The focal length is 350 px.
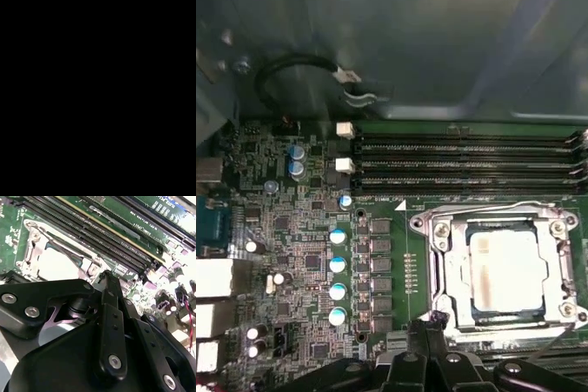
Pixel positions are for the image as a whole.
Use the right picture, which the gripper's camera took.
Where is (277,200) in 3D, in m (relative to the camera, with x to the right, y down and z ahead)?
(-0.063, 0.002, 0.194)

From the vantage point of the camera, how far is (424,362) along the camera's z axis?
104mm

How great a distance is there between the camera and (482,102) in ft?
0.642

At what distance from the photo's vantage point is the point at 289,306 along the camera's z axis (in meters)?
0.183

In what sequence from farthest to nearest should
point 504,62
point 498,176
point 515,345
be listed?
point 498,176 > point 515,345 > point 504,62

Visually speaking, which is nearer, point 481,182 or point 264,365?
point 264,365

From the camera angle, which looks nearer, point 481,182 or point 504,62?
point 504,62

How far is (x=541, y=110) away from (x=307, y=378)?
0.189 metres

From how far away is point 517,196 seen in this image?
0.672ft

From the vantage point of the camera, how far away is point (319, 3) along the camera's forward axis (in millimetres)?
125

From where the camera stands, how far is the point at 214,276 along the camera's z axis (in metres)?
0.155

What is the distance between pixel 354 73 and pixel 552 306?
6.43 inches

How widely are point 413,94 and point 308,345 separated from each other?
145 millimetres

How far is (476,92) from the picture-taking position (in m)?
0.187

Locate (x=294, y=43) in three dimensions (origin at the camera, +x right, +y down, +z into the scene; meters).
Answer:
(-0.040, -0.064, 0.144)

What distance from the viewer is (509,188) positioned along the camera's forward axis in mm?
205
